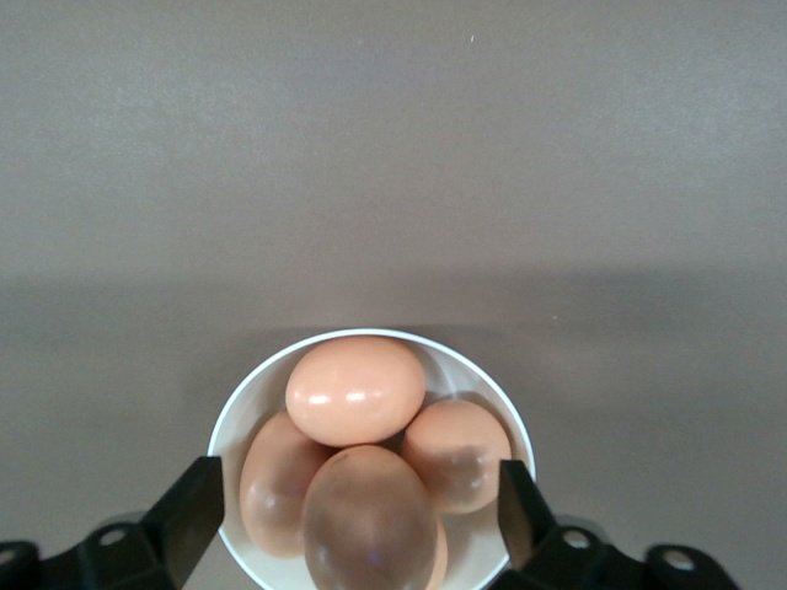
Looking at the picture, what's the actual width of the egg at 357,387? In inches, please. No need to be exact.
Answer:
2
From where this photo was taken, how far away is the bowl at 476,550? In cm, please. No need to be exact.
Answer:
19
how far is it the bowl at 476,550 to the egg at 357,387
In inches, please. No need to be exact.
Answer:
3
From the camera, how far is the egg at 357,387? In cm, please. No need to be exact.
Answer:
16
